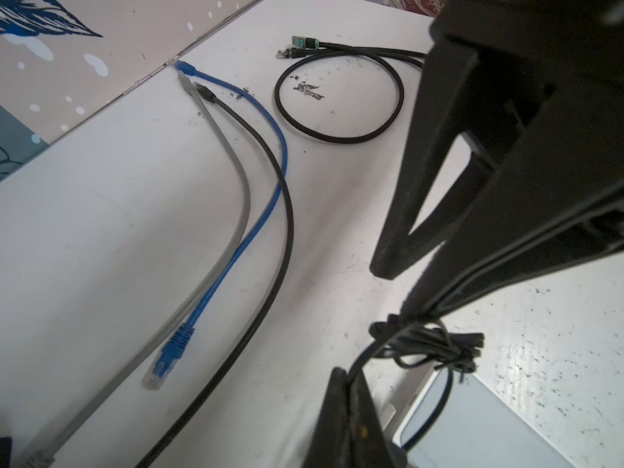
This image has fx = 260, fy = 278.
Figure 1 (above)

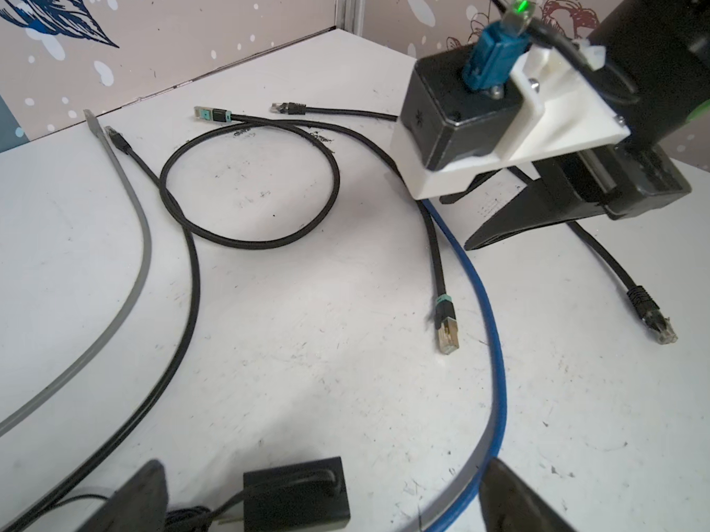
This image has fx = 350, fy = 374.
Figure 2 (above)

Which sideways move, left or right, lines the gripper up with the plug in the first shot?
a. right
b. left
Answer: b
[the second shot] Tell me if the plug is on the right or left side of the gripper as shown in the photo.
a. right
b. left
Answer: a
